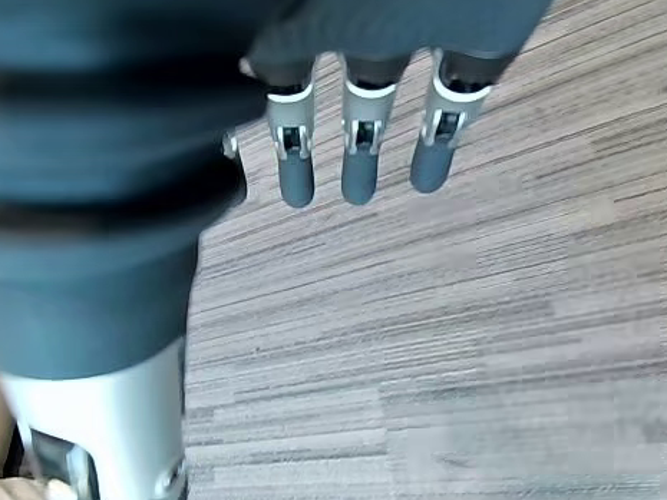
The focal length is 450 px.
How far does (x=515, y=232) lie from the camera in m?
0.67

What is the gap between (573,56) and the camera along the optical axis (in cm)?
73.4

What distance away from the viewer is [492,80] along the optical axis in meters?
0.13

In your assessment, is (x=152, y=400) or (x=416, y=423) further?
(x=416, y=423)

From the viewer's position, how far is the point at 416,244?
2.382 feet

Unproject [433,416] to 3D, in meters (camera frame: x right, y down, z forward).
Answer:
(0.136, 0.228, 0.625)

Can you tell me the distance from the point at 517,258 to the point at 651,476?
28.9cm

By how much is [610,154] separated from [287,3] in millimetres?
708

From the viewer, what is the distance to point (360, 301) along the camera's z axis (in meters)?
0.73

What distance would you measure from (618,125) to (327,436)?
1.921ft

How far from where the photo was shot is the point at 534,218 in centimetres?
67.2

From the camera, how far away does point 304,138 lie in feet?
0.46

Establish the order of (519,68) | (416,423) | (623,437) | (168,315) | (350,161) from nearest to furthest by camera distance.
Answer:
(168,315)
(350,161)
(623,437)
(416,423)
(519,68)

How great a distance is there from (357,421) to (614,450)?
304 millimetres

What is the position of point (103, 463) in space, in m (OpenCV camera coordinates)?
(-0.042, 0.039, 0.075)

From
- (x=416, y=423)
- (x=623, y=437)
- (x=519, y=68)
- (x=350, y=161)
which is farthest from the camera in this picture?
(x=519, y=68)

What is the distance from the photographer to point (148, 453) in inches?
3.18

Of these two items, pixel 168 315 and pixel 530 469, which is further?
pixel 530 469

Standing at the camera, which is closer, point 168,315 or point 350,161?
point 168,315

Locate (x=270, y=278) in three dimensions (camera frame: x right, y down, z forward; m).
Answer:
(-0.114, 0.053, 0.813)

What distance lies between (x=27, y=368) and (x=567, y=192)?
0.71m

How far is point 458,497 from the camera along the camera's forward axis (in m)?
0.58

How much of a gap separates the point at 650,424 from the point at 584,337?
0.371 ft
